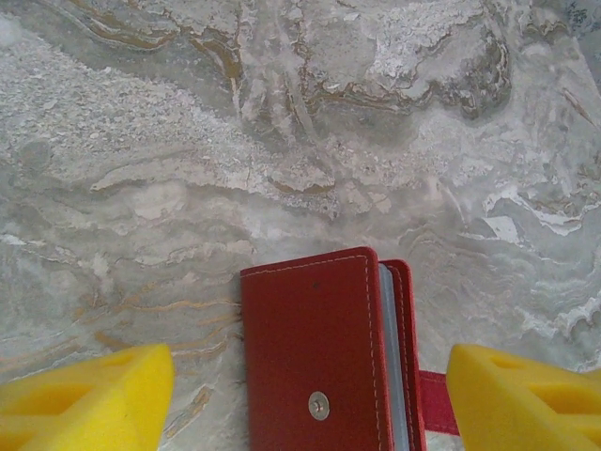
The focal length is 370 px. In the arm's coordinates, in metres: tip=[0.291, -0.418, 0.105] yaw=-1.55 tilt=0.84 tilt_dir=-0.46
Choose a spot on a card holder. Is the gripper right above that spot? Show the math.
Card holder: at (315, 348)
Where the gripper would land: (224, 349)
Error right in the picture ≈ 0.020 m
Error up in the picture ≈ 0.002 m
Picture right, in the arm's axes = (cos(yaw), sin(yaw)) = (cos(-1.55), sin(-1.55)) = (0.021, -1.000)
Picture up, in the arm's axes = (-sin(yaw), cos(yaw)) = (1.000, 0.021)
Move = error right × picture right + error up × picture up = 0.020 × (0.021, -1.000) + 0.002 × (1.000, 0.021) = (0.002, -0.020) m
Target = tip + move = (0.291, -0.418) + (0.002, -0.020) = (0.293, -0.438) m
Length of the move = √(0.002² + (-0.020)²) = 0.02010 m
Lined up (within 0.02 m)? 0.02010 ≥ 0.02, so no
